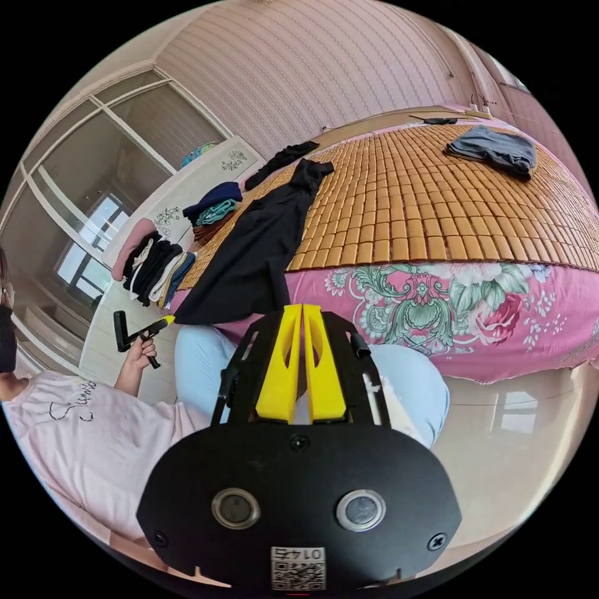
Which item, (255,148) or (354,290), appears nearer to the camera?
(354,290)

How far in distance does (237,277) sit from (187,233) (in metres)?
1.206

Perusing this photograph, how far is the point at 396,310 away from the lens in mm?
205

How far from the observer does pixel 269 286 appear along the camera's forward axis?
0.347m

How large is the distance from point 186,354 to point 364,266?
0.574 metres

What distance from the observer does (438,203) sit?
21.9 cm

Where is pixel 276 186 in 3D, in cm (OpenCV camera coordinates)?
(-11.8, -58.8, 76.4)

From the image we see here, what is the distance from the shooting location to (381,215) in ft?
0.899

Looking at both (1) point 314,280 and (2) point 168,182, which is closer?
(1) point 314,280

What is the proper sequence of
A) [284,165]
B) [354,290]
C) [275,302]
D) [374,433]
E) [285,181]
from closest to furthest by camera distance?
1. [374,433]
2. [354,290]
3. [275,302]
4. [285,181]
5. [284,165]

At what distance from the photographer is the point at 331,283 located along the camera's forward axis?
0.885 ft

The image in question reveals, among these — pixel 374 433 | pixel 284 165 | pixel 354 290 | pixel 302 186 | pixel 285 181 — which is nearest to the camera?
pixel 374 433

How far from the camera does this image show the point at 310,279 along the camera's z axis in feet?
0.969

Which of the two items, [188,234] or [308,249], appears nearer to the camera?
[308,249]

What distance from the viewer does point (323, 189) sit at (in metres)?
0.471

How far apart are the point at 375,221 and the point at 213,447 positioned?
344mm

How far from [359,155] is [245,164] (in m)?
1.773

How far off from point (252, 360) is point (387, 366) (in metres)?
0.167

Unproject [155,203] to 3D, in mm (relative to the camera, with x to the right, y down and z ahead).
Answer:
(-1168, -807, 983)

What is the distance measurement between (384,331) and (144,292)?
1.027m

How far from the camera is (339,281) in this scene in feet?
0.864

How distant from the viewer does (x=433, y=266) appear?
0.189 m

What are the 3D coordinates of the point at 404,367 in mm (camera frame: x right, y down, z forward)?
(120, 72, 172)
